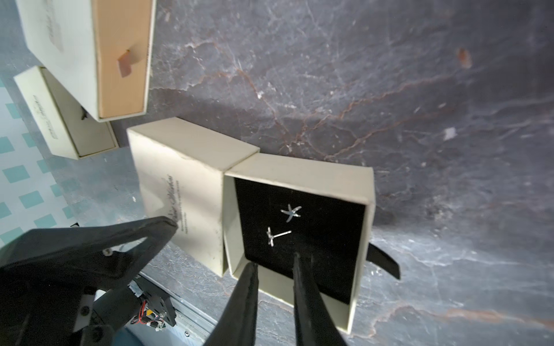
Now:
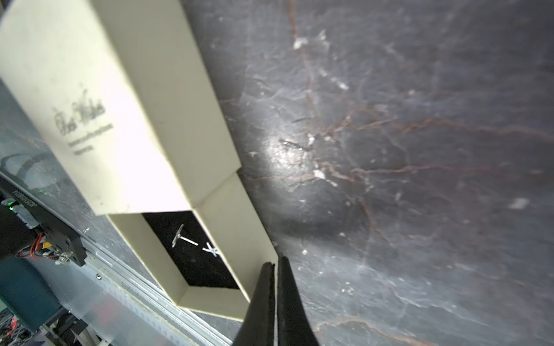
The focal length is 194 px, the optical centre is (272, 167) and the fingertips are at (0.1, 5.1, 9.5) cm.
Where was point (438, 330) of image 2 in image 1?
[480, 288]
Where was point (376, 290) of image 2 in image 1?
[398, 261]
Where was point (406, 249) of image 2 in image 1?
[396, 208]
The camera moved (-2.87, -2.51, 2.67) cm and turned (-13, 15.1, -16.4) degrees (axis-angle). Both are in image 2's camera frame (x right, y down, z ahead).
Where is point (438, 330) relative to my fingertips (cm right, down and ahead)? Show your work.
In image 1: (480, 288)
Lens distortion: small
Without the rotation = (480, 288) rotated by (13, -15.1, 16.4) degrees = (354, 251)
Disparity in x = 354 − 438 = -84 px
Pixels from centre = 354 − 272 = 82 px
Depth = (focal length × move right − pixels from centre × move ahead) / disparity = (194 × (-2.87) − 82 × 2.67) / (-84) = (-556.78 − 218.94) / (-84) = -775.72 / (-84) = 9.2 cm
Right of the camera ≈ 7.9 cm
Down from the camera ≈ 7.2 cm
Offset = (right, down, depth) − fingertips = (7.9, 7.2, 9.2) − (0.1, 5.1, 9.5) = (7.8, 2.1, -0.3) cm
Would closing now pinch that exact spot? no
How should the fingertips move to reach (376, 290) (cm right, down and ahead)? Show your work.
In image 1: (398, 261)
Lens distortion: small
Without the rotation = (398, 261) rotated by (13, -15.1, 16.4) degrees = (309, 224)
Disparity in x = 309 − 376 = -67 px
Pixels from centre = 309 − 272 = 37 px
Depth = (focal length × move right − pixels from centre × move ahead) / disparity = (194 × (-2.87) − 37 × 2.67) / (-67) = (-556.78 − 98.79) / (-67) = -655.57 / (-67) = 9.8 cm
Right of the camera ≈ 5.2 cm
Down from the camera ≈ 5.8 cm
Offset = (right, down, depth) − fingertips = (5.2, 5.8, 9.8) − (0.1, 5.1, 9.5) = (5.1, 0.7, 0.3) cm
Would closing now pinch that exact spot? no
